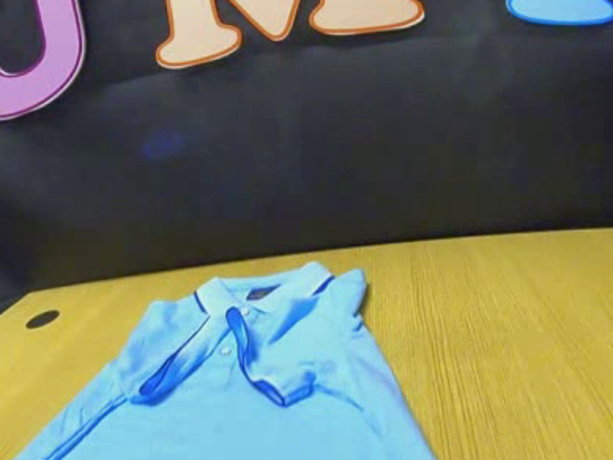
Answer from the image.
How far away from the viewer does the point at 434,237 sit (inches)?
27.9 inches
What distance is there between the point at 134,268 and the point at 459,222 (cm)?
49.2 centimetres
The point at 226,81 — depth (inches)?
25.9 inches
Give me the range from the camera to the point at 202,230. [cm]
72.9 centimetres
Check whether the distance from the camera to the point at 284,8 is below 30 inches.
yes
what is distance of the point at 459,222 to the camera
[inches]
27.5 inches
